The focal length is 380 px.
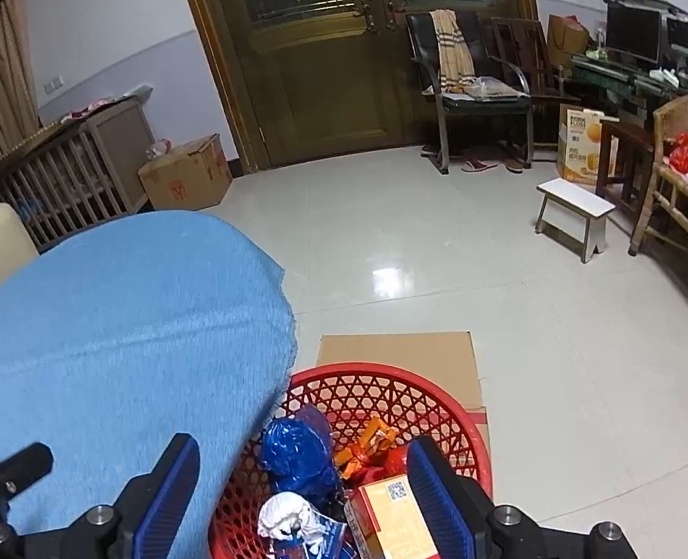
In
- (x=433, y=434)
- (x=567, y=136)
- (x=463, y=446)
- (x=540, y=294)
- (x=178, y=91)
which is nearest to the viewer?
(x=463, y=446)

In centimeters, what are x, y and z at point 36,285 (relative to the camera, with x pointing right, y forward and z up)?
(-59.9, 56.8, 1.3)

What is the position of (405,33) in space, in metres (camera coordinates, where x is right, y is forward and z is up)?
(0.443, 2.099, 1.635)

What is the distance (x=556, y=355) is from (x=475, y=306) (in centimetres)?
32.4

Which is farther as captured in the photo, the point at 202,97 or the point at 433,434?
the point at 202,97

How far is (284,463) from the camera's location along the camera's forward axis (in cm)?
30.5

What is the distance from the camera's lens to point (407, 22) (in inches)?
80.80

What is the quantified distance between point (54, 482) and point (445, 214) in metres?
1.72

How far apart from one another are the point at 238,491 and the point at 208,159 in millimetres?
2212

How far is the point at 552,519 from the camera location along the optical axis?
63.2 centimetres

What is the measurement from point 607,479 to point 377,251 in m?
1.18

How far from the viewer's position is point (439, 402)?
1.044 ft

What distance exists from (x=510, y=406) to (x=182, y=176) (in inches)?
82.50

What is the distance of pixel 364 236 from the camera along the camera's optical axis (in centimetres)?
166.9

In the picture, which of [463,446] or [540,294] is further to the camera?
[540,294]

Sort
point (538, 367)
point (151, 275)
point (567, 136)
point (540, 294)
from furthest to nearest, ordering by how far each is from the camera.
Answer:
point (567, 136), point (540, 294), point (538, 367), point (151, 275)

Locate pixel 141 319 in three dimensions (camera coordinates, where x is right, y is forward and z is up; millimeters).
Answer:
(-238, 402, -41)

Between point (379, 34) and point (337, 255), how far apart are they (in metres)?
1.63

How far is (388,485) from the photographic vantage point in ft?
0.88

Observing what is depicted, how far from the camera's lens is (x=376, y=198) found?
194.1cm

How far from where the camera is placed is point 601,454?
725 mm

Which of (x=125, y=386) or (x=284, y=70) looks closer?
(x=125, y=386)

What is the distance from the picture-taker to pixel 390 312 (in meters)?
1.26
